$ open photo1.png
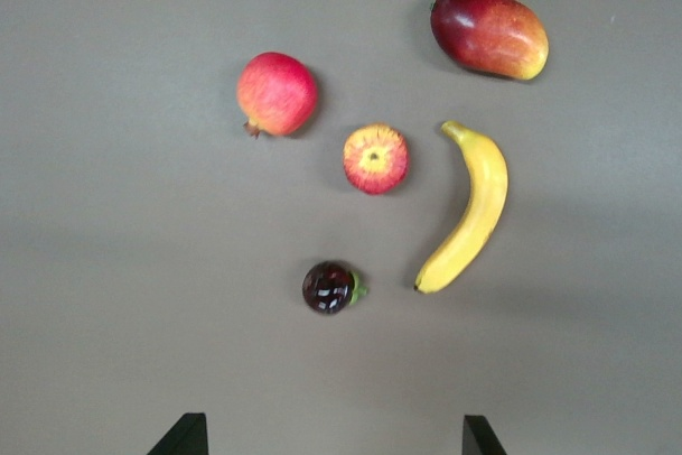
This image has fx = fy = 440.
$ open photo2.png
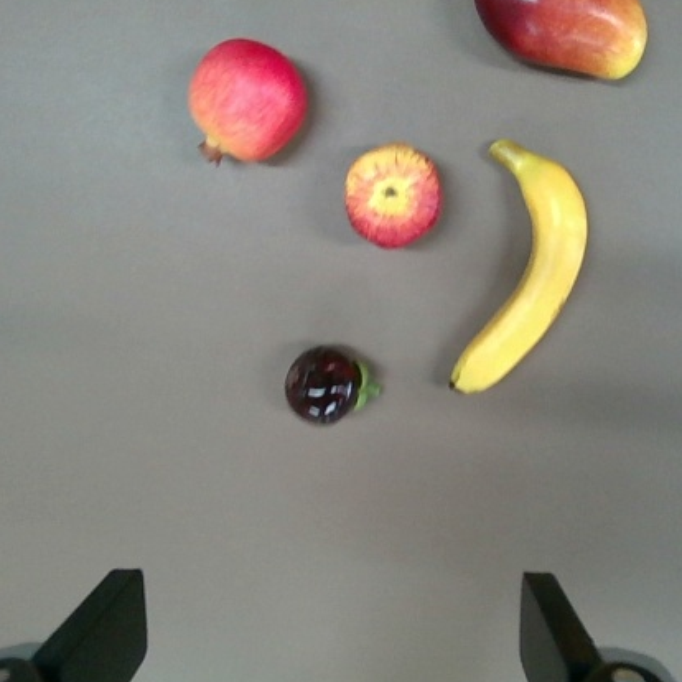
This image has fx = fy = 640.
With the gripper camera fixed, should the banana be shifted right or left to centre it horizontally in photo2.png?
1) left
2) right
1

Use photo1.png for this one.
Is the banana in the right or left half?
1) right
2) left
1

